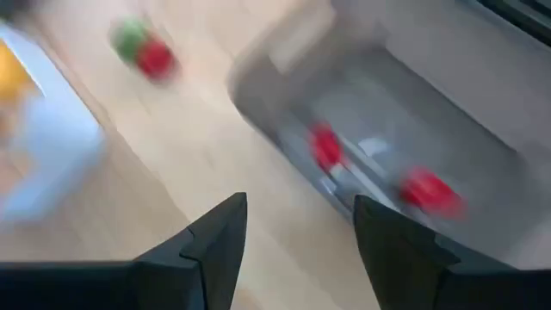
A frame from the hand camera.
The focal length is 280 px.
At what distance from the camera does the surface at x=406, y=84 appear? (Unit: centimetres) Leave out the unit. Answer: 22.7
The surface at x=514, y=133 — depth? (Unit: centimetres) Leave out the unit. Answer: 19.8
Report the depth value at the surface at x=492, y=126. (Unit: centimetres) Leave out the unit. Answer: 20.5
The surface at x=41, y=74 is how far from the camera? (Unit: centimetres) Leave out the unit. Answer: 26.1
What depth does the camera see the surface at x=309, y=157 at? (Unit: centimetres) Leave out the unit. Answer: 23.2
